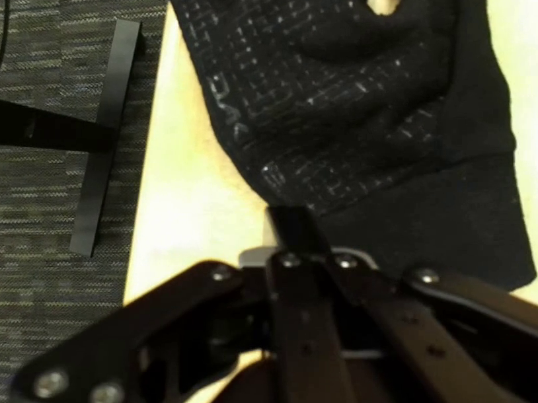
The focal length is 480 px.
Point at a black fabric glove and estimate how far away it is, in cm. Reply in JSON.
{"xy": [357, 95], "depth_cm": 16.4}
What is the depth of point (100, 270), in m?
1.223
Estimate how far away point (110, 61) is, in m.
1.154
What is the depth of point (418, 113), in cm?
16.9
